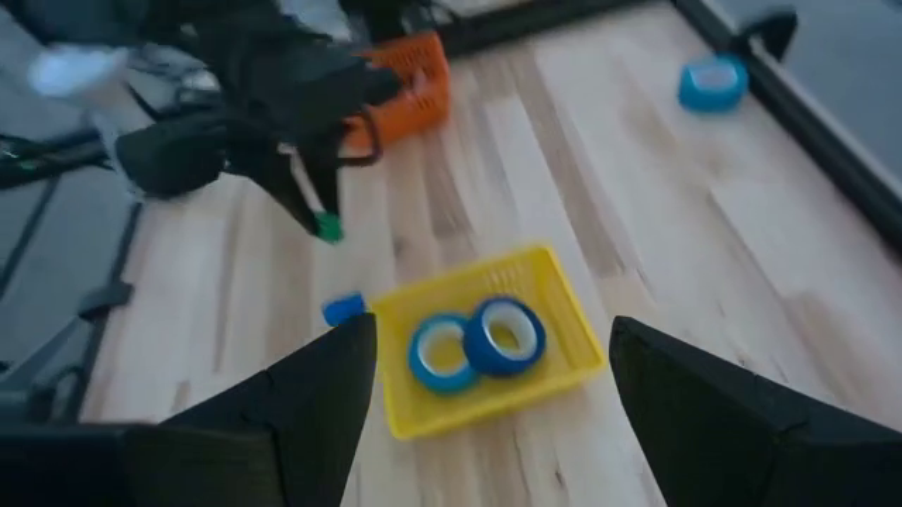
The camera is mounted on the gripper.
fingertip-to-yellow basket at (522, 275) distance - 275 millimeters
